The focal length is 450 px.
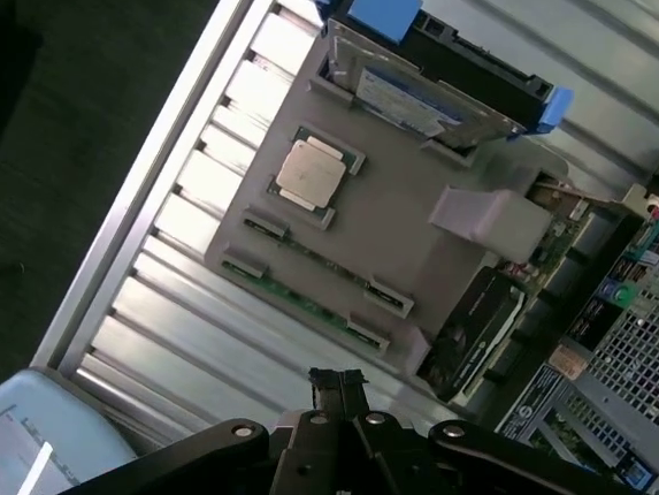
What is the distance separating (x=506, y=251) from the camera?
8.59 inches

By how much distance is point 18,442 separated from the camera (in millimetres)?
356

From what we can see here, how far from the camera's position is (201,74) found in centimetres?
34.5

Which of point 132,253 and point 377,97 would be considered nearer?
point 377,97

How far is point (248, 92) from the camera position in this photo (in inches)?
13.65

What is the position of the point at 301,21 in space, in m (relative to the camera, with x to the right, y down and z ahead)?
(-0.021, -0.172, 0.340)

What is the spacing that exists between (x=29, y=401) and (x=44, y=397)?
0.013m

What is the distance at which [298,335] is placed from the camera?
0.376 m

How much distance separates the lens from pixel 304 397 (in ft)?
1.259

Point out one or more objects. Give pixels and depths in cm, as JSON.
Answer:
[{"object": "hard drive", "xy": [412, 98], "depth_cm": 24.0}, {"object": "ram stick", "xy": [330, 263], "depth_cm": 35.6}, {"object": "table slats", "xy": [183, 342], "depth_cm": 37.9}, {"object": "tray", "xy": [400, 250], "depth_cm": 35.5}, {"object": "processor", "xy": [311, 173], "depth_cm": 33.4}]

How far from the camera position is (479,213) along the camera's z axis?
0.765 ft

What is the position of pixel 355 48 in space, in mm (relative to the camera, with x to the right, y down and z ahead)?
(12, -93, 212)

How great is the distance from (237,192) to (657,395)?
0.300 meters

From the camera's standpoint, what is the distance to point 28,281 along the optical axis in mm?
1224

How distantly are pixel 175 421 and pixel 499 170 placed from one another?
33.9 cm

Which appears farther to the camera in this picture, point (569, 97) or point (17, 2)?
point (17, 2)

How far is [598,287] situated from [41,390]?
0.439 m

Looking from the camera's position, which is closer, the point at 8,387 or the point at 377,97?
the point at 377,97
